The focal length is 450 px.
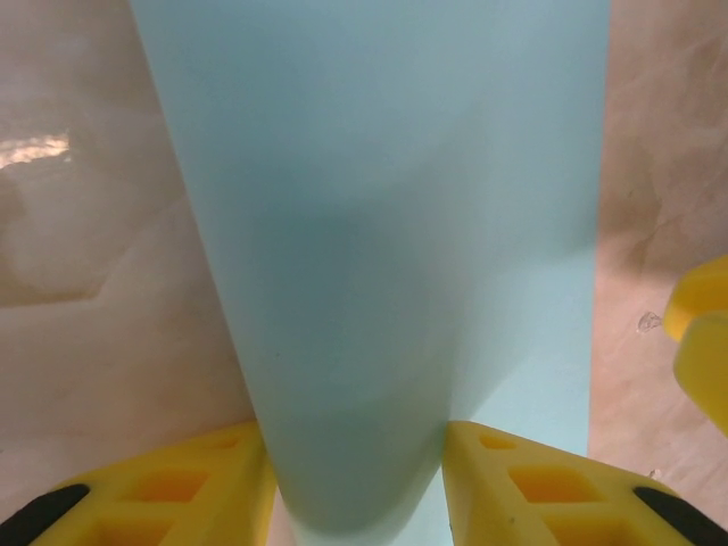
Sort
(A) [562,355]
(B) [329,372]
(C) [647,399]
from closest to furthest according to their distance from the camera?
(B) [329,372], (A) [562,355], (C) [647,399]

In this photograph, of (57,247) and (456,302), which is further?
(456,302)

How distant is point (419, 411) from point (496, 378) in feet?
0.077

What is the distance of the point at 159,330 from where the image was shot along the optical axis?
3.01 inches

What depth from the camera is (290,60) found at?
66 mm

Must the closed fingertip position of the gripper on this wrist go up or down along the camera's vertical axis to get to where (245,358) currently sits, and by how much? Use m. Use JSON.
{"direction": "up", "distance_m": 0.019}

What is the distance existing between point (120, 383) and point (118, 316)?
0.013 metres

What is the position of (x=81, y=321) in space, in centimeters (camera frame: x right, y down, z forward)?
(-4.4, 0.7, 7.1)

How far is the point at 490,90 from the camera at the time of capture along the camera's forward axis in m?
0.081

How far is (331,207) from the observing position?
0.076 m

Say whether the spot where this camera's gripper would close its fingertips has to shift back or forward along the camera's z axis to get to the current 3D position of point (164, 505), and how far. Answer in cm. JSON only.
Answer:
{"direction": "back", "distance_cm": 3.5}

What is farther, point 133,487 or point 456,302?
point 456,302

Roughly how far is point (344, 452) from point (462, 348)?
34 mm

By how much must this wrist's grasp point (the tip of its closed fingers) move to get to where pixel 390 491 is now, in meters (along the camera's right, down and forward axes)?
(0.007, 0.013, 0.004)

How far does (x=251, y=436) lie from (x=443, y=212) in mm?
54

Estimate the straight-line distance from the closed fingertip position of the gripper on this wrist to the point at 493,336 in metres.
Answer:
0.038

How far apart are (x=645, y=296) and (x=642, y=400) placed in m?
0.040

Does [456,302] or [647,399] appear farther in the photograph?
[647,399]

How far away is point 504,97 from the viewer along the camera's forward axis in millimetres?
83

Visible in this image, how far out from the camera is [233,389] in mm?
86

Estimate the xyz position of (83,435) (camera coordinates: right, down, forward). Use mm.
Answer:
(-48, 28, 78)

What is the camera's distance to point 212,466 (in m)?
0.070

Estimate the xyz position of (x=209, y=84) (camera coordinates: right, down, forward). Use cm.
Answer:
(-2.1, -2.8, 6.4)

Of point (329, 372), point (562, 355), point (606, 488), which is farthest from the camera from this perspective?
point (562, 355)

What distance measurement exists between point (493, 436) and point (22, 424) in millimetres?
81

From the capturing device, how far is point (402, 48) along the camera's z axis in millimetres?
72

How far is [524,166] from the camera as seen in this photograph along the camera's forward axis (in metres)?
0.090
